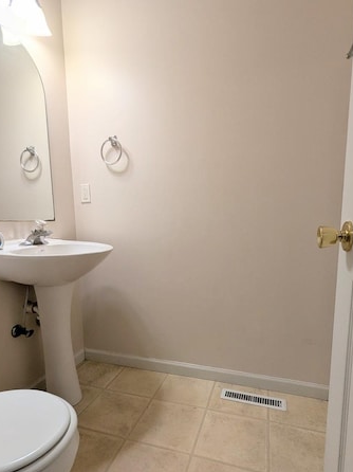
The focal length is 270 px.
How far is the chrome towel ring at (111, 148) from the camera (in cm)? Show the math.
Endpoints: (111, 135), (111, 166)
Physical size ≈ 17.8 cm
Size in pixels = 166 - 135 = 31 px
Depth = focal length × physical size / size in pixels = 270 × 17.8 / 31 = 155.0 cm
